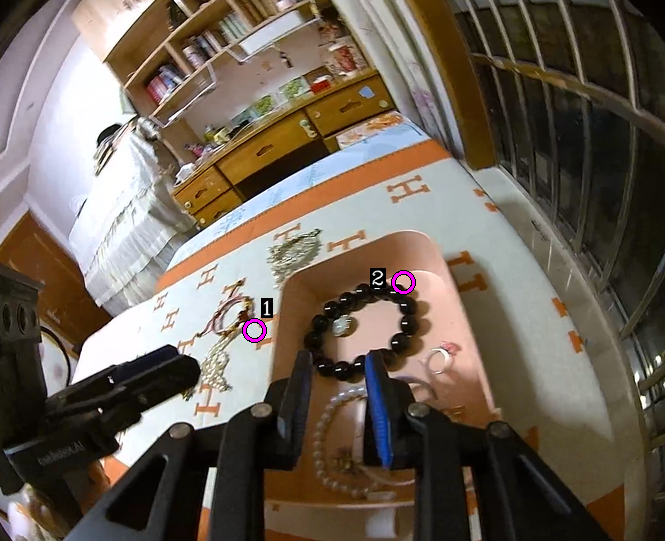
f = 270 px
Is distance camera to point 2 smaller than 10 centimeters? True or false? False
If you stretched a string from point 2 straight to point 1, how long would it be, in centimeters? 16.3 centimeters
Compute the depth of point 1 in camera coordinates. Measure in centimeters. 27.8 centimeters
